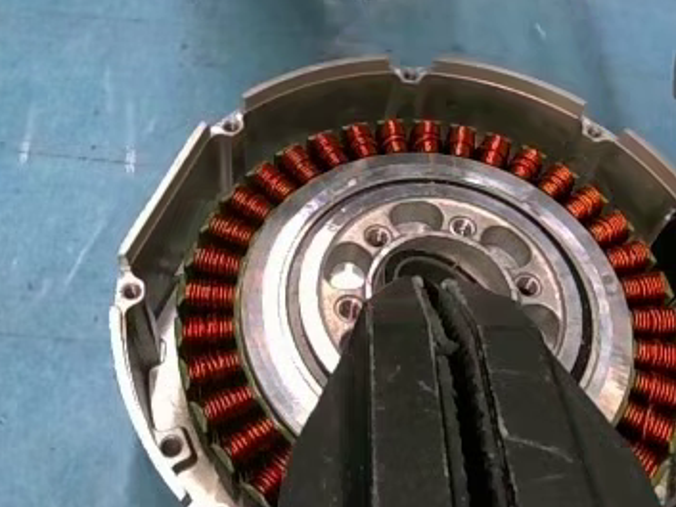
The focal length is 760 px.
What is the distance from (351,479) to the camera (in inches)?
2.48

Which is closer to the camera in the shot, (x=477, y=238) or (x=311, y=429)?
(x=311, y=429)

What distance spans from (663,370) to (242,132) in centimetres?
7.6

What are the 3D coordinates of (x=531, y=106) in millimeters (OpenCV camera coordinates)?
(34, -26, 134)

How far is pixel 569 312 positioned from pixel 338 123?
54mm

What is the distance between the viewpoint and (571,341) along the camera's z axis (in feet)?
0.37

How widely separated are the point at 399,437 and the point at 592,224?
0.07 meters

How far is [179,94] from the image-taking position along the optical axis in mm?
169

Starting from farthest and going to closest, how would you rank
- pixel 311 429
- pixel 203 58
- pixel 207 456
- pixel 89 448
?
pixel 203 58
pixel 89 448
pixel 207 456
pixel 311 429

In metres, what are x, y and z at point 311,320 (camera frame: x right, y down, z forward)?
(-0.004, 0.010, 0.111)

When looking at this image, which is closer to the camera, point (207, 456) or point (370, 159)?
point (207, 456)

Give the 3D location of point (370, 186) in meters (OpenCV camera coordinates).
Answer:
(0.005, -0.011, 0.124)

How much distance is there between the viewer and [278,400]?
4.09 inches

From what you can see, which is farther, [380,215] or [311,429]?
[380,215]

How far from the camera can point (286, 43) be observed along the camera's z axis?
0.18 m

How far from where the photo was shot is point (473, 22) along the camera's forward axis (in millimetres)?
193

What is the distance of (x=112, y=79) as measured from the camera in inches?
6.68

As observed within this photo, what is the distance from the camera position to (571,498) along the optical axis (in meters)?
0.06

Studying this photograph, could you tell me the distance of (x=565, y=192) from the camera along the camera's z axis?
0.419 feet

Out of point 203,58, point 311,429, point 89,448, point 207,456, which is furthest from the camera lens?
point 203,58

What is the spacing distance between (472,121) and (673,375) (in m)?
0.06

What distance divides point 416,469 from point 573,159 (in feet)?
0.28

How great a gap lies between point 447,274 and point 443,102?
0.117 ft
